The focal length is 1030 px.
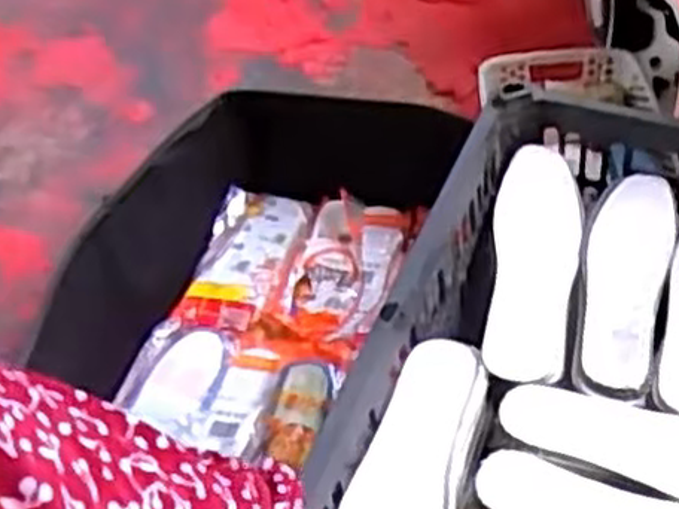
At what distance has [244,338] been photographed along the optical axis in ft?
3.367

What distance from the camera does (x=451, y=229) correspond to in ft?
2.669

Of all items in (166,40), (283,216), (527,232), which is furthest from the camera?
(166,40)

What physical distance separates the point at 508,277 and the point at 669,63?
49.1cm

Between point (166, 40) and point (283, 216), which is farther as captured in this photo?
point (166, 40)

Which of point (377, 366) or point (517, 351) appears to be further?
point (517, 351)

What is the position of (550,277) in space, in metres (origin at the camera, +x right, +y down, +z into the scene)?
(0.191, 0.020, 0.917)

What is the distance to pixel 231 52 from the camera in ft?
4.812

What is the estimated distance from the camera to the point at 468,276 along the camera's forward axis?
34.25 inches

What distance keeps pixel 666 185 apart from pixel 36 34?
1000 mm

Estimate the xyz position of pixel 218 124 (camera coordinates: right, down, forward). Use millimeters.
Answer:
(-109, -123, 1050)

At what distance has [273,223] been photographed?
113.0 centimetres

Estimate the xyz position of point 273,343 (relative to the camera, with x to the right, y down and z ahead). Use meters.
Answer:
(-0.059, 0.086, 1.022)

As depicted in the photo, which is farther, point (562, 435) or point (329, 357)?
point (329, 357)

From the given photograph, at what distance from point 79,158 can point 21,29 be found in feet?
1.040

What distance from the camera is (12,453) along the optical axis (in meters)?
0.242

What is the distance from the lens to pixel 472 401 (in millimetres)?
736

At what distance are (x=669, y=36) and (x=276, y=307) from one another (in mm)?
574

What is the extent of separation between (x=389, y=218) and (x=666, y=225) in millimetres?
352

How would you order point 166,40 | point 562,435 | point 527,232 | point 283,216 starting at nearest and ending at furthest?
point 562,435 < point 527,232 < point 283,216 < point 166,40

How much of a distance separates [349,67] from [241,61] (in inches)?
5.92

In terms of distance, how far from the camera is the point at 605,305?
78.6 cm

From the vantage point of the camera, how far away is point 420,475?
2.319 feet
